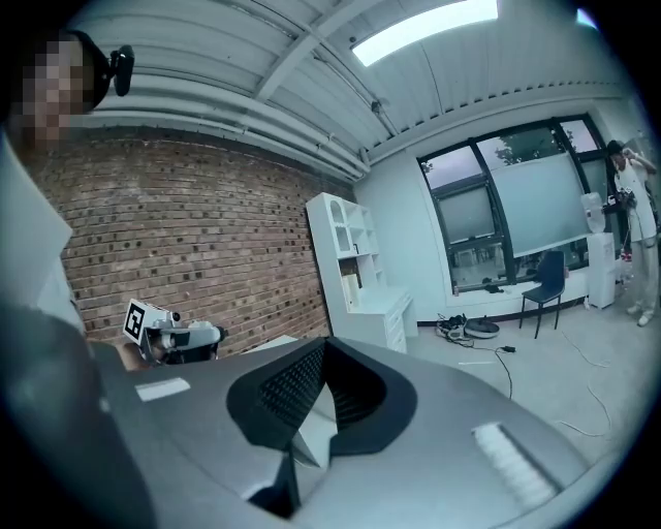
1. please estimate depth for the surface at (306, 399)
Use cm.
The distance from the camera to the surface at (306, 399) is 7.1 cm.
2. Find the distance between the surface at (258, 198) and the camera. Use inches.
From the viewpoint of this photo, the surface at (258, 198) is 48.4 in away.
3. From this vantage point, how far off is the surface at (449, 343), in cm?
Relative to the camera, the surface at (449, 343) sits at a depth of 144.2 cm.
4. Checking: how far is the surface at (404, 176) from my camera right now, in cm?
The z-distance from the camera to the surface at (404, 176) is 199.7 cm.
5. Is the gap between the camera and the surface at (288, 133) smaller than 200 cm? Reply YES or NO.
YES
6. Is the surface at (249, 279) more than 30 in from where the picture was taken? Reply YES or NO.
YES
